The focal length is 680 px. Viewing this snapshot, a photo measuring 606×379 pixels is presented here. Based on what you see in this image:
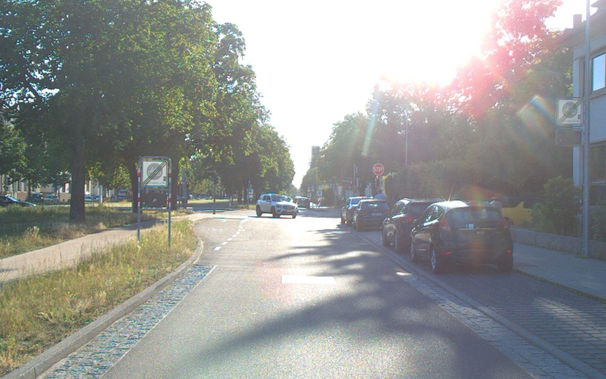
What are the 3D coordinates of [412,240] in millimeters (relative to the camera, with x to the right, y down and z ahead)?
(2753, 1227, 17049)

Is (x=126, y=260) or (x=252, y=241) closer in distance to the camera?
(x=126, y=260)

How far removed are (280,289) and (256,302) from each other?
153 centimetres

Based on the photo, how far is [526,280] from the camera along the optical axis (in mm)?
12897

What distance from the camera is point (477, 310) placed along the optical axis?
9.87 meters

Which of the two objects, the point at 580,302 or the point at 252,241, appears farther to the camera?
the point at 252,241

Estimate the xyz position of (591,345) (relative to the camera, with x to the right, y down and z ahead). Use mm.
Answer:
(3141, 1613, 7328)

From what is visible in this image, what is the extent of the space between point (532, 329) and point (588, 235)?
11.3 m

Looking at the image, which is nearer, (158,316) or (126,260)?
(158,316)

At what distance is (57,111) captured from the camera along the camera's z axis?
2491 centimetres

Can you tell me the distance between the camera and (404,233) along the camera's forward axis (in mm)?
18834

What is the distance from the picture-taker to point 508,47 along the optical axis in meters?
33.8

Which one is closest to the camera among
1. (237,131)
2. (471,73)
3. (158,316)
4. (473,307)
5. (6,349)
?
(6,349)

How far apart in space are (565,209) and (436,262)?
6.56 meters

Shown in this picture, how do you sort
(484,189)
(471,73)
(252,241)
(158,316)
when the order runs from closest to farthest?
1. (158,316)
2. (252,241)
3. (484,189)
4. (471,73)

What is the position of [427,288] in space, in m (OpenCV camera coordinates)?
(2.24, 1.70, 12.22)

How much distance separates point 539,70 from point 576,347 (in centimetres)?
2450

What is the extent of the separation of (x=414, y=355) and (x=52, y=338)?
3786mm

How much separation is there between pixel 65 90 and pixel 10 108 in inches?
168

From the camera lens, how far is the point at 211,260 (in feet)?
53.8

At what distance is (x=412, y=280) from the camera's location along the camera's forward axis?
528 inches

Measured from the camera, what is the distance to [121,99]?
24.4 meters

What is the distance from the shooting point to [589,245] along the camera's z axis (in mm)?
16271
